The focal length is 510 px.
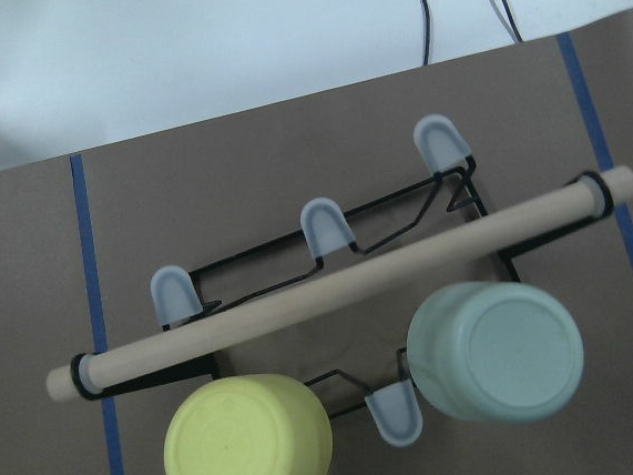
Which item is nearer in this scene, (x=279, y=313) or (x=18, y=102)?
(x=279, y=313)

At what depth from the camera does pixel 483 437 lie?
36.3 centimetres

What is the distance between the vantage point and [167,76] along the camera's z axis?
533mm

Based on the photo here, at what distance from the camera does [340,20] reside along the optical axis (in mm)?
530

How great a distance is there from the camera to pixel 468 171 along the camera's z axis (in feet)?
1.28

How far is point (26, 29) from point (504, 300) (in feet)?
1.89

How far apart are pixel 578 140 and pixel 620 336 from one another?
149 mm

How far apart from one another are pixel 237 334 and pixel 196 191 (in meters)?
0.22

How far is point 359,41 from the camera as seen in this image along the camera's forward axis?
525 mm

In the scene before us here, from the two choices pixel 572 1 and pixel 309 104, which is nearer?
pixel 309 104

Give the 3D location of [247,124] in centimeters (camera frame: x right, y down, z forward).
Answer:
(-5.5, -9.0, 41.5)

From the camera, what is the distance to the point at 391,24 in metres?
0.53

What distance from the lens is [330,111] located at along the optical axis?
0.41m

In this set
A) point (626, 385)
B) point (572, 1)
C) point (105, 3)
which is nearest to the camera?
point (626, 385)

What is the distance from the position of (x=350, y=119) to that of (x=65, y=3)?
0.36 metres

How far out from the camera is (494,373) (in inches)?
7.70

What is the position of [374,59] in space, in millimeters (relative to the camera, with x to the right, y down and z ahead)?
(58, -179, 521)

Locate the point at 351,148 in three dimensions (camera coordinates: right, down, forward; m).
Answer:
(0.028, -0.070, 0.405)

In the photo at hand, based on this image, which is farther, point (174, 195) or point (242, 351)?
point (174, 195)

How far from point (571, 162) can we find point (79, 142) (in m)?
0.46

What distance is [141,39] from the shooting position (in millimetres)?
542

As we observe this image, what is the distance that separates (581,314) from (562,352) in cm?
20.1

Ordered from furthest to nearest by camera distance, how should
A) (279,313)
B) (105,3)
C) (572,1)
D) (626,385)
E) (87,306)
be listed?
(105,3) → (572,1) → (87,306) → (626,385) → (279,313)
